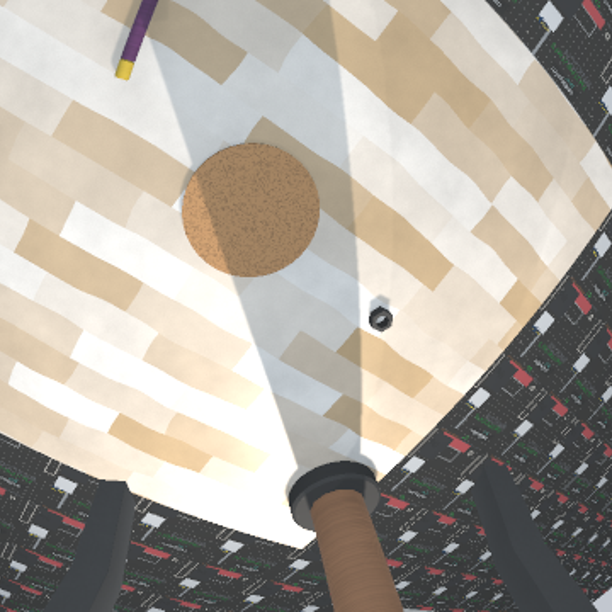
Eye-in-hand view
end effector approach distance the coaster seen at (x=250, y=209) - 219 mm
camera depth of the nut - 347 mm
point (x=395, y=274) forward distance from tips along the gripper's axis - 228 mm
jaw tips to point (x=362, y=79) forward along the gripper's axis - 245 mm
fingertip-to-point (x=362, y=79) lateral offset - 56 mm right
L/R of point (x=395, y=274) w.r.t. gripper - right
